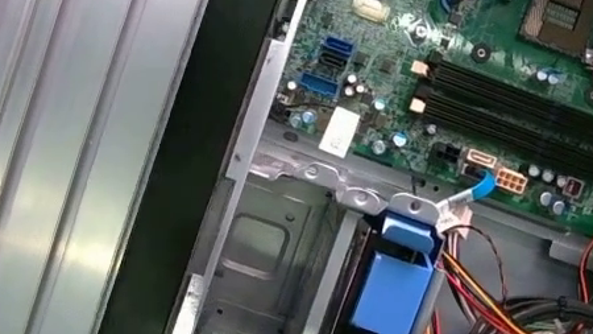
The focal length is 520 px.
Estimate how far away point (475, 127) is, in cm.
31.6
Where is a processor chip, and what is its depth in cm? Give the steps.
Location: (564, 9)
Endpoints: (531, 4), (592, 28)
Span in the image = √((592 − 531)² + (28 − 4)²) = 66 px
True span ≈ 4.1 cm
Depth = focal length × true span ÷ span in the image = 520 × 4.1 ÷ 66 = 32.3 cm
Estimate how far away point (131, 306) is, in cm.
15.9
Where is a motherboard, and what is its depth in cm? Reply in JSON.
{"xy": [468, 46], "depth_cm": 32.0}
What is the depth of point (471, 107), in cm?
31.5
